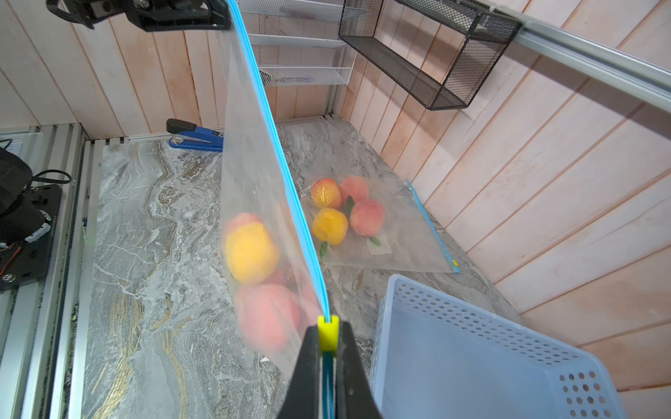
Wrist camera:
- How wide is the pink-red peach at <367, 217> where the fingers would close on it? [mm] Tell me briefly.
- It's about 71 millimetres across.
